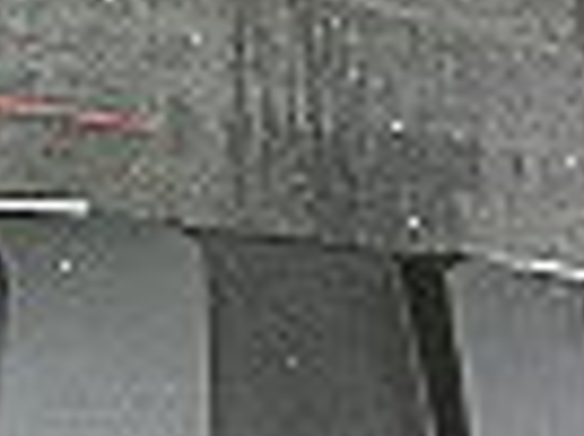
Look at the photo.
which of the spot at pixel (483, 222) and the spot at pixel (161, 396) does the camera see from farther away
the spot at pixel (483, 222)
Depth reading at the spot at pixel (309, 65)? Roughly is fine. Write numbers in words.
thirty-six inches
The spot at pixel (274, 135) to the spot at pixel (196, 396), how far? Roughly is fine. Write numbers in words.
eighteen inches
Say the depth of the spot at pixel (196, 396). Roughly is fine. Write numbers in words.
eighteen inches
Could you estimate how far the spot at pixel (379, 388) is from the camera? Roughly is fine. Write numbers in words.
twenty-two inches
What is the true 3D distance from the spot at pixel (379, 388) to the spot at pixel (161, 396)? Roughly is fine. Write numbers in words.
seven inches
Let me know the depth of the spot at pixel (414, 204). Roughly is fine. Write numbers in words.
thirty-seven inches
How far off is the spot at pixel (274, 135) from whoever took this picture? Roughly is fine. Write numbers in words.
thirty-four inches
